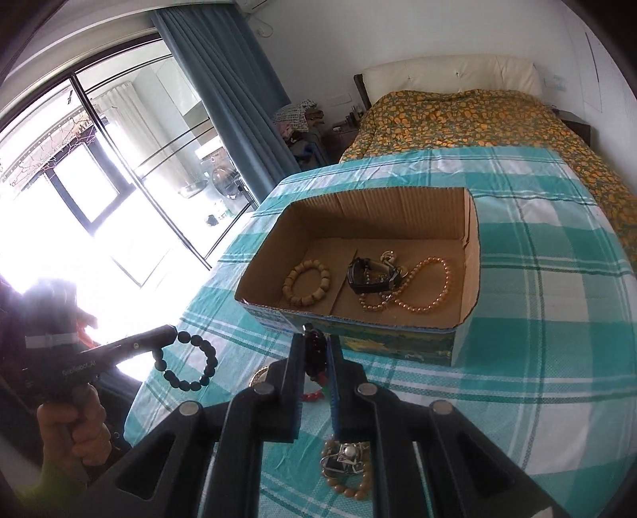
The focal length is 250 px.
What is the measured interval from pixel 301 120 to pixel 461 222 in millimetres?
2186

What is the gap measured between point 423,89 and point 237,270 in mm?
2076

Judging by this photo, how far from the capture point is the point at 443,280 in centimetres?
28.3

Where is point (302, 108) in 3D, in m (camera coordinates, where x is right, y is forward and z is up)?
(-0.112, 1.967, 1.610)

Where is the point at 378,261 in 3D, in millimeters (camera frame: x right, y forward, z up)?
(98, 360, 21)

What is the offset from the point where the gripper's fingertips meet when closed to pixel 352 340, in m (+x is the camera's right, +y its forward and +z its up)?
(0.040, 0.124, -0.032)

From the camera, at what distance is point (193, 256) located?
5.552ft

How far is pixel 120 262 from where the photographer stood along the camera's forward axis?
227.0 cm

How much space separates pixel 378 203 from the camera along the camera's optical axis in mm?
337

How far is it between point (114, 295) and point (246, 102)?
99.18 inches

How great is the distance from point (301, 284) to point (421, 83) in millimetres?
2102

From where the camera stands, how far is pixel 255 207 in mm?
2065

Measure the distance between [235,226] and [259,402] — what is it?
213.9cm

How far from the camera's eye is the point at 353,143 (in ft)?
5.33

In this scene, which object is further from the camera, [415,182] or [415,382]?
[415,182]

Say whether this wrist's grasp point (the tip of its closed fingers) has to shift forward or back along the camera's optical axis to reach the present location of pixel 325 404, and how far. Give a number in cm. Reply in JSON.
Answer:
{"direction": "forward", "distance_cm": 12.3}

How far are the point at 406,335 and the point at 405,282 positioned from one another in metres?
0.12

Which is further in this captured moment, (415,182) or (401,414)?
(415,182)

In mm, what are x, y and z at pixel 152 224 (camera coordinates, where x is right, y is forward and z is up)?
(-2081, 2608, 656)

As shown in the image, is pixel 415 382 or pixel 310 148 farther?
pixel 310 148

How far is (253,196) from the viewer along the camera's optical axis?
6.139 ft

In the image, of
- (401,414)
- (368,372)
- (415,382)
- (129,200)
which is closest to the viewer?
(401,414)

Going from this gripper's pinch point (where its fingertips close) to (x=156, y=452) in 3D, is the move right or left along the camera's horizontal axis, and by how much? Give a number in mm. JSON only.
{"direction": "left", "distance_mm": 44}

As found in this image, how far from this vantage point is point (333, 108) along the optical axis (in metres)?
2.09

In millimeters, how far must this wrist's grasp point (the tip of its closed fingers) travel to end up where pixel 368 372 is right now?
161

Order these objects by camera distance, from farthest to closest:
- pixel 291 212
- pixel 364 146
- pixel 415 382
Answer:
pixel 364 146
pixel 291 212
pixel 415 382

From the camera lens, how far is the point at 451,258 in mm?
300
